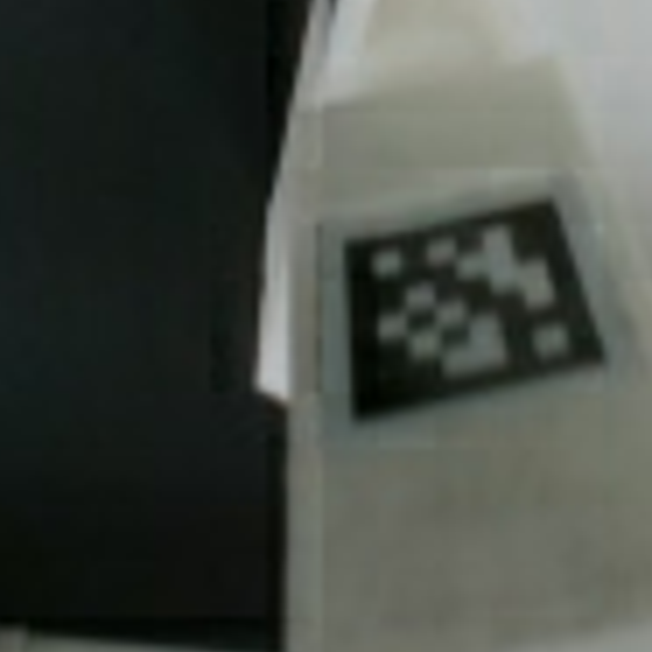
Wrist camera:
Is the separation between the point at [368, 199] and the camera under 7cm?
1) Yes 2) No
2
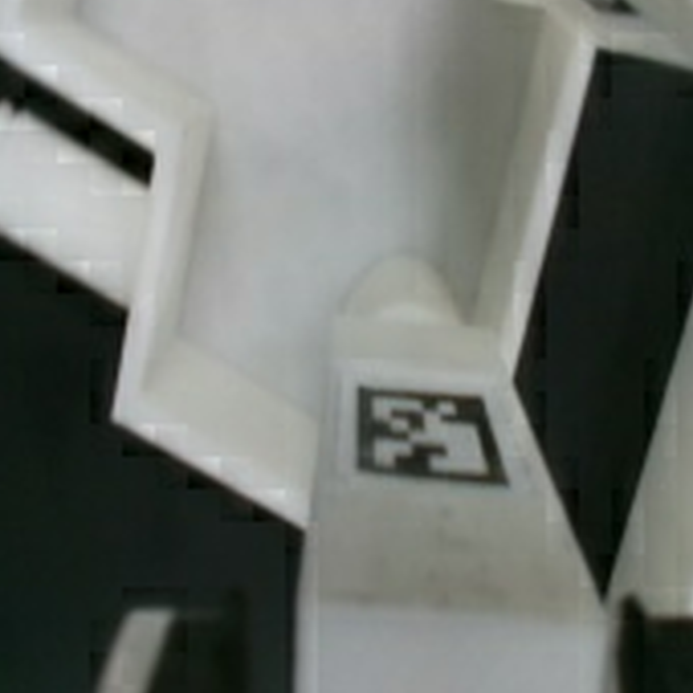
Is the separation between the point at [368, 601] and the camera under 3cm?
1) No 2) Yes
1
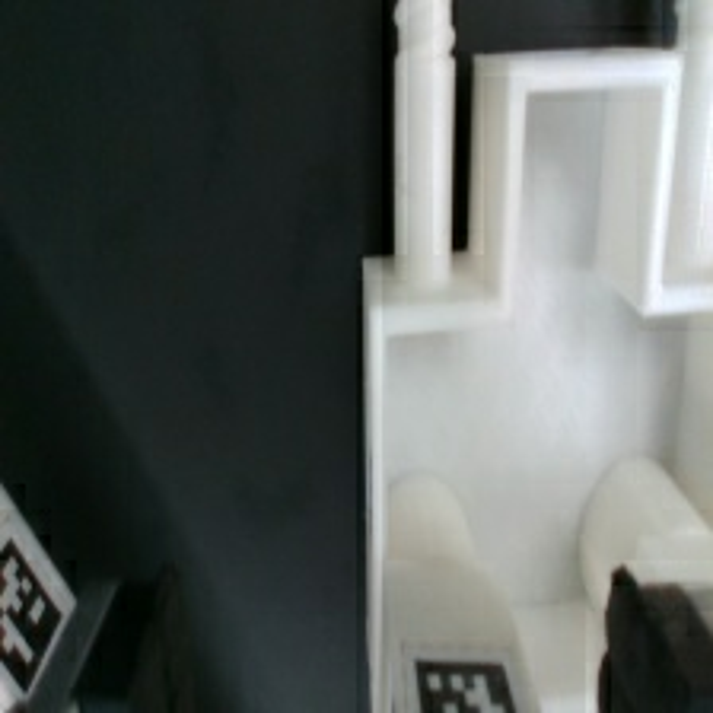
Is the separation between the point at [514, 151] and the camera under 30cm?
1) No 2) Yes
2
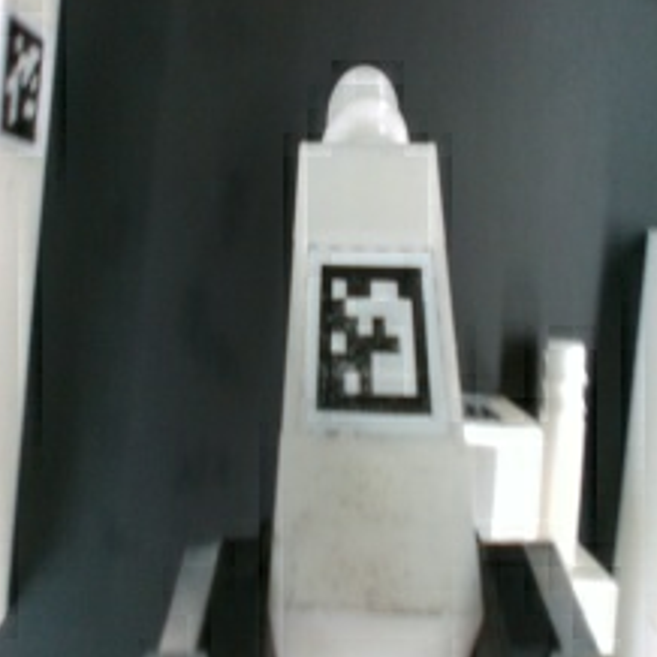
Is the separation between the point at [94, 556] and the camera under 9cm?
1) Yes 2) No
2
